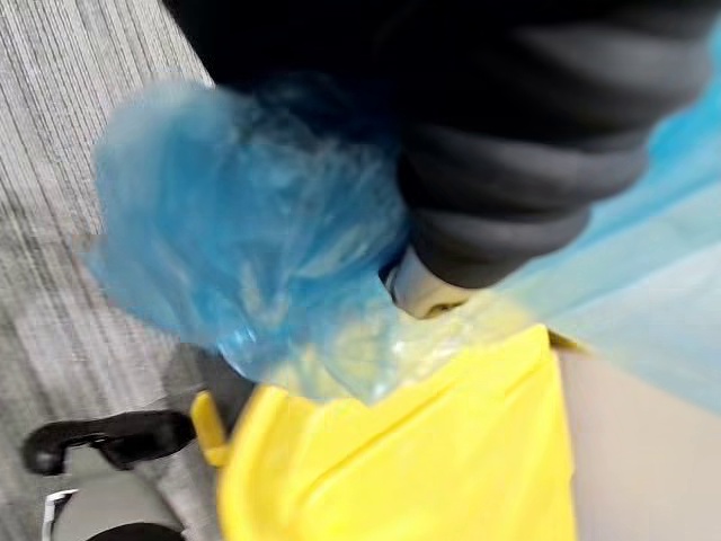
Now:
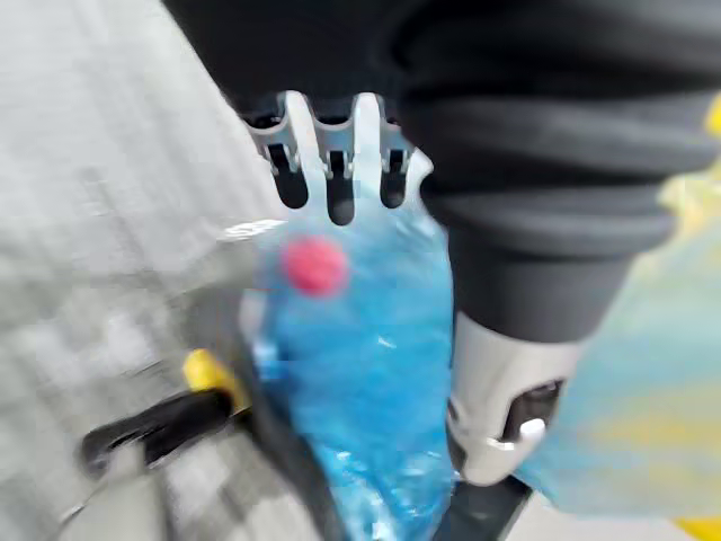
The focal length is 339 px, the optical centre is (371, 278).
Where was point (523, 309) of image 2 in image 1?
on the gripper
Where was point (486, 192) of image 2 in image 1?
on the gripper
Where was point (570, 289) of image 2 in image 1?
moved
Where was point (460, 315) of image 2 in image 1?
on the gripper
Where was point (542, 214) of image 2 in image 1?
moved
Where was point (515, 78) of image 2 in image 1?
on the gripper
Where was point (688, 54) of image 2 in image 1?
on the gripper
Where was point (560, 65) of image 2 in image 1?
on the gripper
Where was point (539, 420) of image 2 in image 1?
moved
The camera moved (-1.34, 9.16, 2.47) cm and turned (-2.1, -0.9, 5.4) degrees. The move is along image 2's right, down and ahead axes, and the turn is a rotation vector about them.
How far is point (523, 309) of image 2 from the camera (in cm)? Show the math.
In image 1: it moves with the camera, so can't triangulate
Estimated depth ≈ 7.6 cm
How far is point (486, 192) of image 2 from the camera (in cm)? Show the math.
In image 1: it moves with the camera, so can't triangulate
Estimated depth ≈ 6.5 cm
